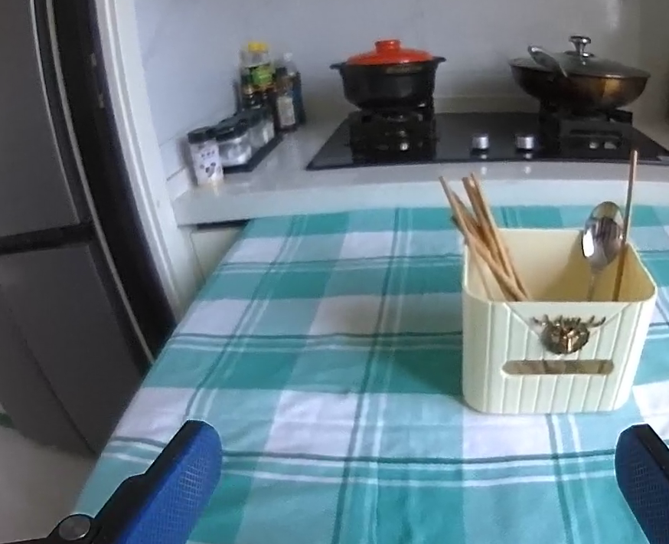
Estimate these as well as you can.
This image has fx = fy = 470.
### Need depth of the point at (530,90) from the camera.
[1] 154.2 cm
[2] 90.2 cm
2

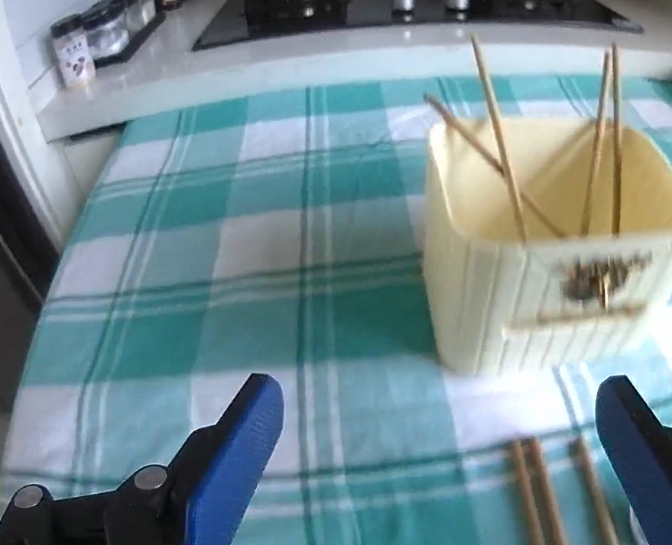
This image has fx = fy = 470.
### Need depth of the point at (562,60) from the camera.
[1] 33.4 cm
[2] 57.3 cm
2

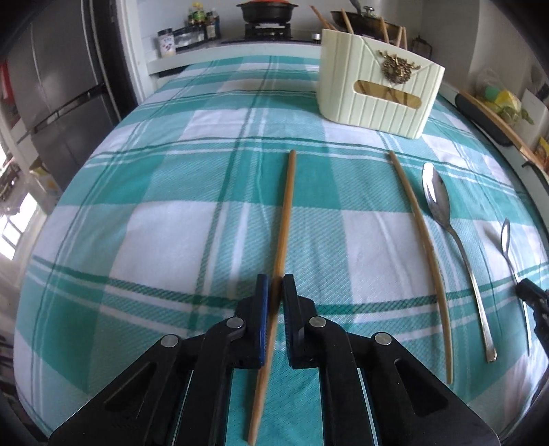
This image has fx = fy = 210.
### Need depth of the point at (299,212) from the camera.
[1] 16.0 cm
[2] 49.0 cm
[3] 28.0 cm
1

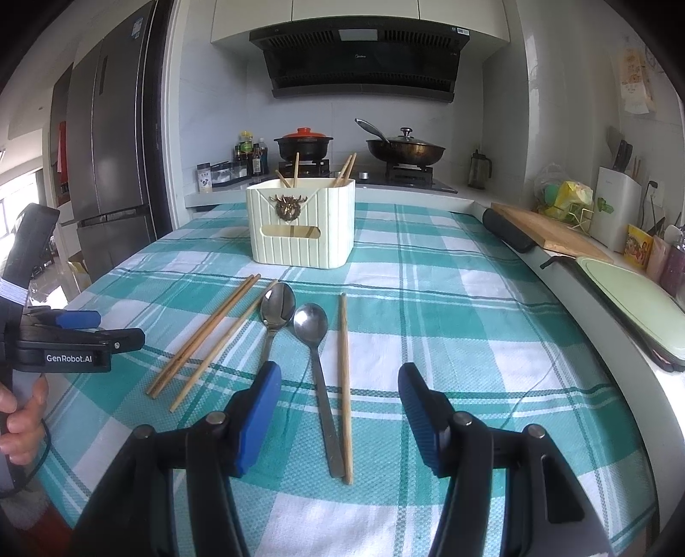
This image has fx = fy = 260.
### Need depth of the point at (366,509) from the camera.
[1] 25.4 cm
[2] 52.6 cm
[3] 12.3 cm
3

